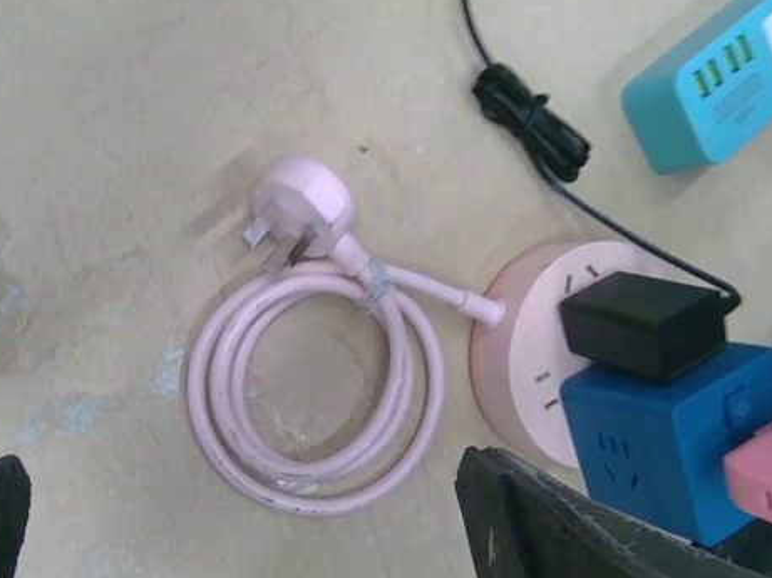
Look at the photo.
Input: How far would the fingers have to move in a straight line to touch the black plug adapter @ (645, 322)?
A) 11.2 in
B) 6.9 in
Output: B)
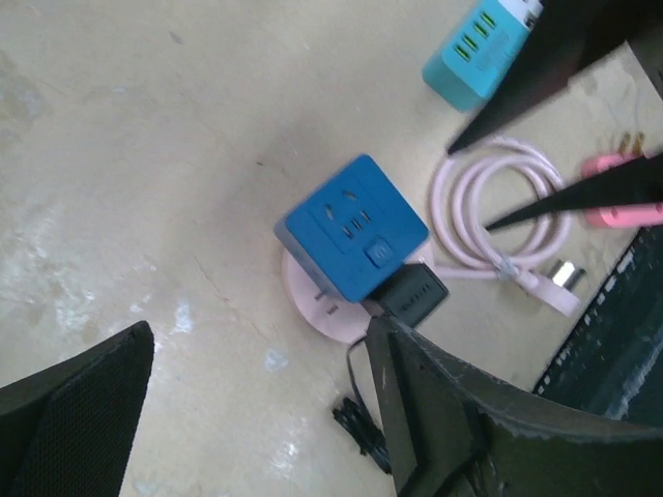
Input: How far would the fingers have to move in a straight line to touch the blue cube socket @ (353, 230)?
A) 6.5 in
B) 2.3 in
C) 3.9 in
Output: C)
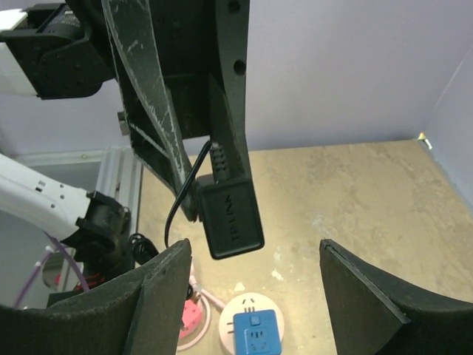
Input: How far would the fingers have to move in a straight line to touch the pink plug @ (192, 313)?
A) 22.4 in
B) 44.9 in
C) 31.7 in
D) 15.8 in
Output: D)
